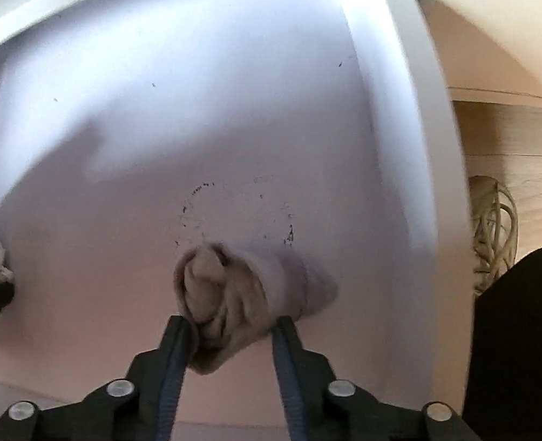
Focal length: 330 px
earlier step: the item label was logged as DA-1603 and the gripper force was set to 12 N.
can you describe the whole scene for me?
a pale, flat surface with raised edges fills most of the view, with a rumpled, greyish, soft-looking object on it and dark specks scattered nearby. two dark gripper fingers reach in from the bottom, next to some round metal screw heads. on the right there's a wood-toned area with a bundle of thin tan cord and a big dark shape below it.
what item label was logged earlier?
the item label logged was DA-1603.
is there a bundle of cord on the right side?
yes, there's a thin tan bundle that looks like cord on the right.
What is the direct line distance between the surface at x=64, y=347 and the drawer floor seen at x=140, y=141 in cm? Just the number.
16.2
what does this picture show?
a gripper with two dark fingers is held over a pale surface with raised edges, where a crumpled greyish object and some small dark specks are lying.
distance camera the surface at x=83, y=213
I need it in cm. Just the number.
20.2
